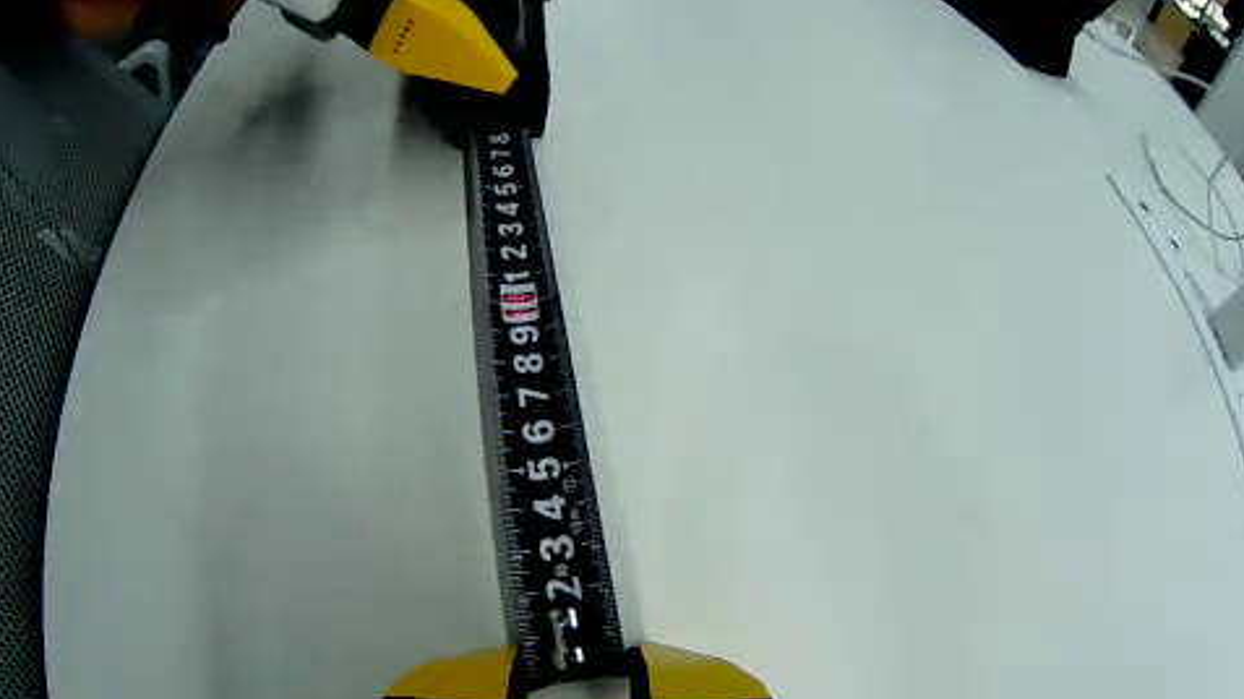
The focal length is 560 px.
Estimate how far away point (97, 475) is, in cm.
14.9
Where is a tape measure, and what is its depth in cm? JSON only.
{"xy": [548, 528], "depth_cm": 12.4}
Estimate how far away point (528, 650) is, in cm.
11.0
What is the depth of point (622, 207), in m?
0.184
